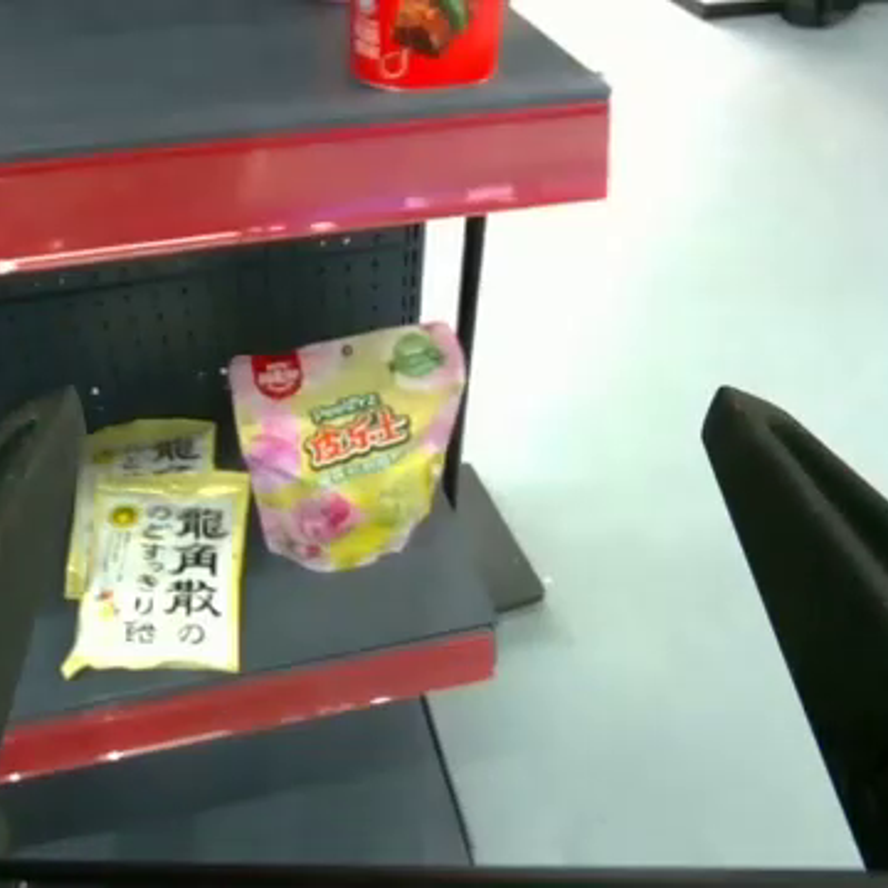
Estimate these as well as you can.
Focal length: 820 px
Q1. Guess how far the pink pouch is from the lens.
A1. Roughly 602 mm.

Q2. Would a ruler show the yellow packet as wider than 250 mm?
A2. No.

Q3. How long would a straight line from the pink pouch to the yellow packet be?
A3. Roughly 183 mm.

